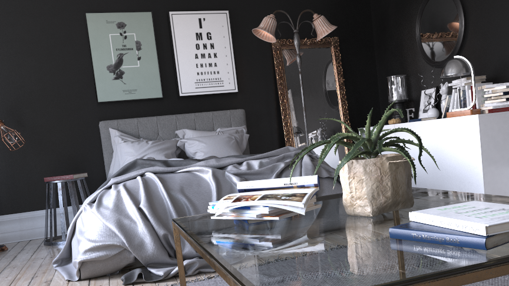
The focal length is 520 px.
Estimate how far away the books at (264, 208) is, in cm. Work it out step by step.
Opposite edges: (207, 208), (319, 207)
Real span ≈ 41.3 cm
Apparent span = sqrt((319 - 207)^2 + (208 - 207)^2) = 112 px
Distance from the camera = focal length * real span / apparent span = 520 * 41.3 / 112 = 191.8 cm
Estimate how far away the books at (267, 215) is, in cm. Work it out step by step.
Opposite edges: (214, 214), (318, 208)
Real span ≈ 38.3 cm
Apparent span = sqrt((318 - 214)^2 + (214 - 208)^2) = 104 px
Distance from the camera = focal length * real span / apparent span = 520 * 38.3 / 104 = 191.5 cm
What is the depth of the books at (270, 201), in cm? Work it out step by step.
Opposite edges: (215, 202), (314, 202)
Real span ≈ 37.0 cm
Apparent span = 314 - 215 = 99 px
Distance from the camera = focal length * real span / apparent span = 520 * 37.0 / 99 = 194.3 cm
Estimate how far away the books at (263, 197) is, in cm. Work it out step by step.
Opposite edges: (209, 203), (315, 194)
Real span ≈ 38.4 cm
Apparent span = sqrt((315 - 209)^2 + (203 - 194)^2) = 106 px
Distance from the camera = focal length * real span / apparent span = 520 * 38.4 / 106 = 188.4 cm
